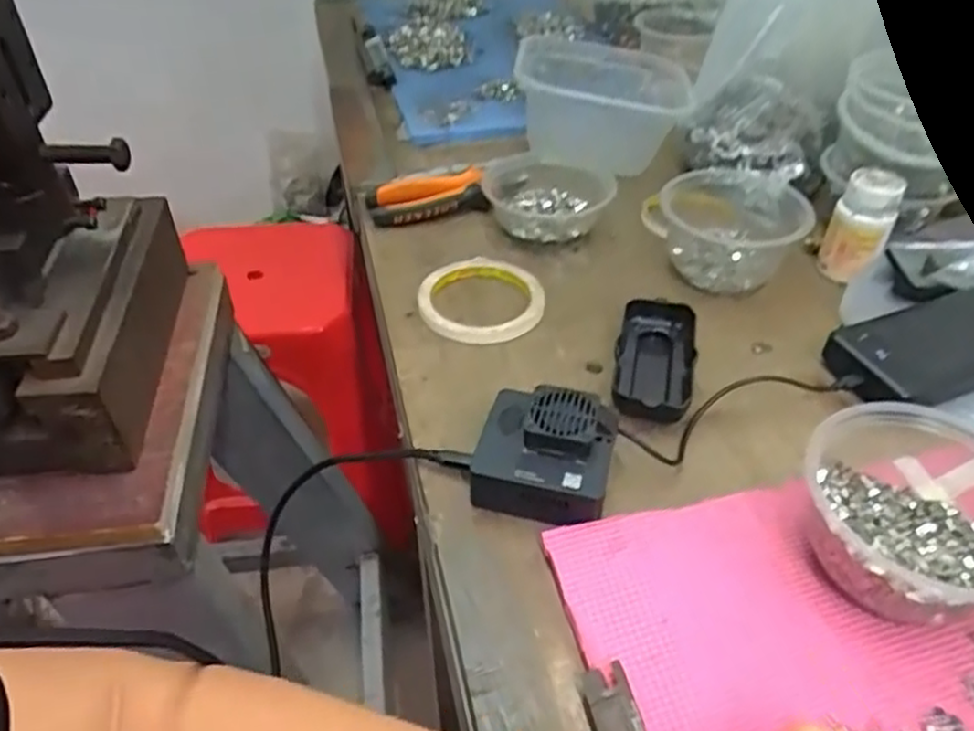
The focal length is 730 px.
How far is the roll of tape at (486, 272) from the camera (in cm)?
57.5
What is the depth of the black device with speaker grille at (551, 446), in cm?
43.1
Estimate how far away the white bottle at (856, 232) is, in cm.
58.1
